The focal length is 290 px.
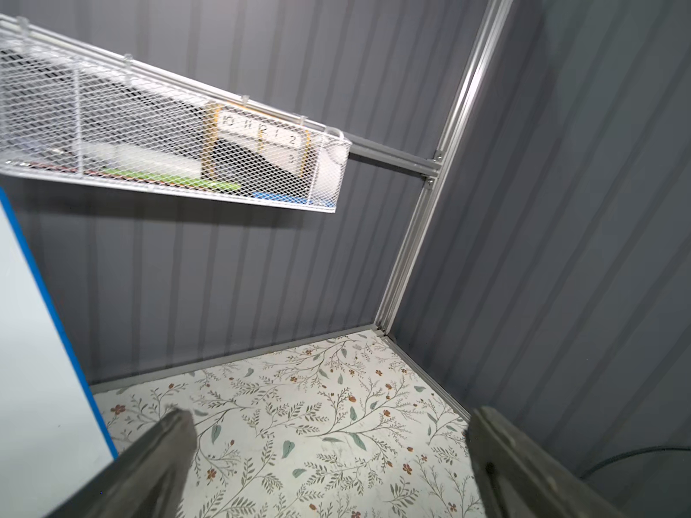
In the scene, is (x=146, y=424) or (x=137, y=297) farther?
(x=137, y=297)

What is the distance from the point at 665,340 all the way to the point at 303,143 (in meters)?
0.650

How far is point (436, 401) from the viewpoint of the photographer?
2.205 ft

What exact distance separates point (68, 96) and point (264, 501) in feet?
1.707

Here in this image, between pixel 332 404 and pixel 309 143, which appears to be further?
pixel 332 404

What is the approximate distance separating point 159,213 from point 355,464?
0.494 metres

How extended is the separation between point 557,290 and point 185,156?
69.4 centimetres

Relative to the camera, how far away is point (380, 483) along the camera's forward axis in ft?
1.539

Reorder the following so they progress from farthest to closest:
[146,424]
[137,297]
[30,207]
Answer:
[137,297]
[146,424]
[30,207]

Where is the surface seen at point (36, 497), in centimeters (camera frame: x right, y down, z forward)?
(-25.8, 18.6, 22.5)

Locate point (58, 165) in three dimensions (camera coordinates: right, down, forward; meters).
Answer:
(-0.278, -0.084, 0.263)

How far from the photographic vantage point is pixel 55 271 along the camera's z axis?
1.256 ft

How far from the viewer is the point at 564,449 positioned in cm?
60.2

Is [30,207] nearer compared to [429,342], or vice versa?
[30,207]

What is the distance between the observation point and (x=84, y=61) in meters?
0.294

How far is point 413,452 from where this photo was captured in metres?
0.537

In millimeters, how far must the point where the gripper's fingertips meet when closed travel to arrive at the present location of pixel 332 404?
529

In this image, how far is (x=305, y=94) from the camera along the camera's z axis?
496mm

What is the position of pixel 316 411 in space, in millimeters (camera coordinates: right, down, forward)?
(-56, 271, 551)

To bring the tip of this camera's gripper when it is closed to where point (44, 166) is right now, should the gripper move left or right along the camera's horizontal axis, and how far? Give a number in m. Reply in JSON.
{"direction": "left", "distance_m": 0.280}

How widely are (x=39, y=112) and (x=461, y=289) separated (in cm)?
80.0

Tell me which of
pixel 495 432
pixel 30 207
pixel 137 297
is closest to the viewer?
pixel 495 432

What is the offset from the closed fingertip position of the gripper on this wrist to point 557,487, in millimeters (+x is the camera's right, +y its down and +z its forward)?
(51, -5, -30)

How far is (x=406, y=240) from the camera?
846mm

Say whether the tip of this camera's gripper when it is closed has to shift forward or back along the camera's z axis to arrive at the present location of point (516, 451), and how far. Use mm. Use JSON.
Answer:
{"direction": "back", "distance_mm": 19}

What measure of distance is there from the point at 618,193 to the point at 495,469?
2.136 feet

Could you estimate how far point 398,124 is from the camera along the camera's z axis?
0.655m
